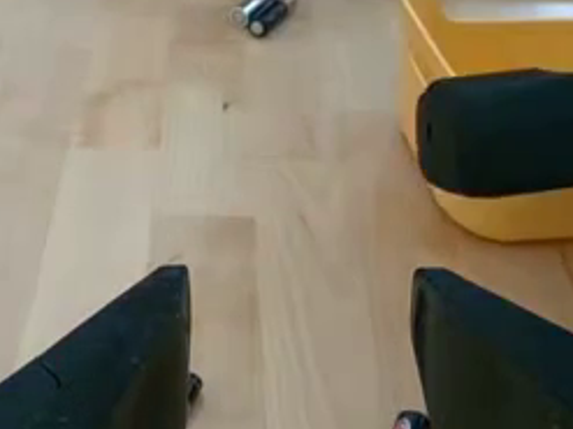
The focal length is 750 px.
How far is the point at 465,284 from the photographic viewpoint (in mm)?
100

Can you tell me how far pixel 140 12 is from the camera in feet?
1.644

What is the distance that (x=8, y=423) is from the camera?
2.41 inches

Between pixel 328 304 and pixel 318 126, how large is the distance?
13.0 centimetres

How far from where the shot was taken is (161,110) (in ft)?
1.374

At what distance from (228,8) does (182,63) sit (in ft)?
0.270

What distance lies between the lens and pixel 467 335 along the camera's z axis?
8.9cm

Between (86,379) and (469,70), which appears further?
(469,70)

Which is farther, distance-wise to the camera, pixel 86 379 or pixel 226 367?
pixel 226 367

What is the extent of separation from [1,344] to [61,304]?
0.095 feet

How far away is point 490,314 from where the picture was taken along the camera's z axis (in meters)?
0.089

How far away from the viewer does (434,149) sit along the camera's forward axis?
0.661 feet

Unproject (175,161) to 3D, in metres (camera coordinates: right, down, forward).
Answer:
(-0.058, -0.028, 0.386)

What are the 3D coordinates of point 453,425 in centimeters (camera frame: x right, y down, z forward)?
(2.0, 2.5, 9.4)

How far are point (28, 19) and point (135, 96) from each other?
0.119 meters

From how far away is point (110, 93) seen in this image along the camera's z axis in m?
0.427

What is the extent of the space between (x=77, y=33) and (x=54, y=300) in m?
0.226

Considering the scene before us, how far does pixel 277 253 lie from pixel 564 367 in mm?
270

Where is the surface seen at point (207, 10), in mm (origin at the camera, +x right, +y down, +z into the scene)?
(-55, -142, 511)

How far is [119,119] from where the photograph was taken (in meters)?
0.408

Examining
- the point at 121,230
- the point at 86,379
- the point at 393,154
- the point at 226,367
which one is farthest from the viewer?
the point at 393,154

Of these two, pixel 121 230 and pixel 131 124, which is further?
pixel 131 124

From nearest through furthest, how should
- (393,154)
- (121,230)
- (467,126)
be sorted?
(467,126) → (121,230) → (393,154)
